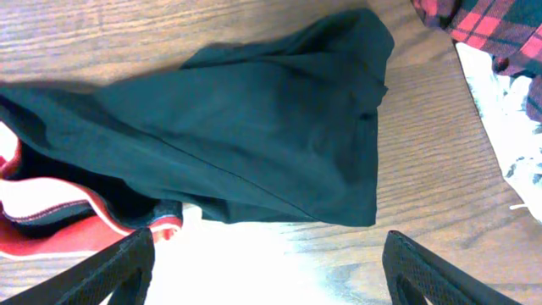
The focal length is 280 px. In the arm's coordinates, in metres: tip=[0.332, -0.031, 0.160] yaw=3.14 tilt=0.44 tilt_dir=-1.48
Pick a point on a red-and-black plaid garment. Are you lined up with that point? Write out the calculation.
Red-and-black plaid garment: at (490, 24)
Spot straight below the gripper: (276, 194)
Offset right in the image ≈ 0.170 m
Offset up in the image ≈ 0.137 m
Image right, in the arm's axes = (cos(yaw), sin(yaw)) = (cos(3.14), sin(3.14)) = (-1.000, 0.002)
Image up, in the arm's axes = (-sin(yaw), cos(yaw)) = (-0.002, -1.000)
Move = offset right × image right + offset up × image up = 0.170 × (-1.000, 0.002) + 0.137 × (-0.002, -1.000) = (-0.170, -0.137) m
Goal = tip + move = (0.332, -0.031) + (-0.170, -0.137) = (0.162, -0.168) m
Distance to move = √((-0.170)² + (-0.137)²) = 0.218 m
Lined up (within 0.02 m)? 0.218 ≥ 0.02, so no
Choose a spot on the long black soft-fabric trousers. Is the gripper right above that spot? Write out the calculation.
Long black soft-fabric trousers: at (253, 127)
Spot straight below the gripper: (276, 194)
Offset right in the image ≈ -0.019 m
Offset up in the image ≈ 0.056 m
Image right, in the arm's axes = (cos(yaw), sin(yaw)) = (cos(3.14), sin(3.14)) = (-1.000, 0.002)
Image up, in the arm's axes = (-sin(yaw), cos(yaw)) = (-0.002, -1.000)
Move = offset right × image right + offset up × image up = -0.019 × (-1.000, 0.002) + 0.056 × (-0.002, -1.000) = (0.019, -0.056) m
Goal = tip + move = (0.332, -0.031) + (0.019, -0.056) = (0.351, -0.087) m
Distance to move = √(0.019² + (-0.056)²) = 0.059 m
Lined up (within 0.02 m)? 0.059 ≥ 0.02, so no
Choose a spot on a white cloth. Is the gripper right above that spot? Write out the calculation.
White cloth: at (508, 135)
Spot straight below the gripper: (276, 194)
Offset right in the image ≈ 0.206 m
Offset up in the image ≈ 0.051 m
Image right, in the arm's axes = (cos(yaw), sin(yaw)) = (cos(3.14), sin(3.14)) = (-1.000, 0.002)
Image up, in the arm's axes = (-sin(yaw), cos(yaw)) = (-0.002, -1.000)
Move = offset right × image right + offset up × image up = 0.206 × (-1.000, 0.002) + 0.051 × (-0.002, -1.000) = (-0.206, -0.051) m
Goal = tip + move = (0.332, -0.031) + (-0.206, -0.051) = (0.126, -0.082) m
Distance to move = √((-0.206)² + (-0.051)²) = 0.212 m
Lined up (within 0.02 m)? 0.212 ≥ 0.02, so no
